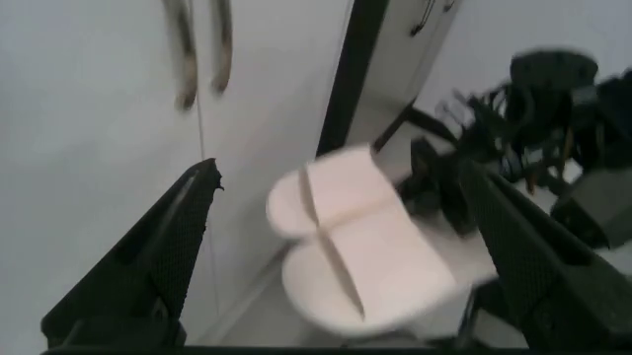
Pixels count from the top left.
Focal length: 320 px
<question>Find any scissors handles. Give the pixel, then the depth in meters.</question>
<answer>I don't see any scissors handles in this image.</answer>
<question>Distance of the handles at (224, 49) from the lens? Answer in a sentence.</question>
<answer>The distance between the camera and the handles at (224, 49) comes out to 0.226 meters.</answer>
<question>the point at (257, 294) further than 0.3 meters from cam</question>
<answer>Yes.</answer>
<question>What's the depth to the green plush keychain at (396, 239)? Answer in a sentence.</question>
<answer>I'd need a view that shows the green plush keychain, and this one doesn't.</answer>
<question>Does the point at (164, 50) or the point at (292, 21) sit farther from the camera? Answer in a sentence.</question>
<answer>Of the point at (164, 50) and the point at (292, 21), the more distant from the viewpoint is the point at (292, 21).</answer>
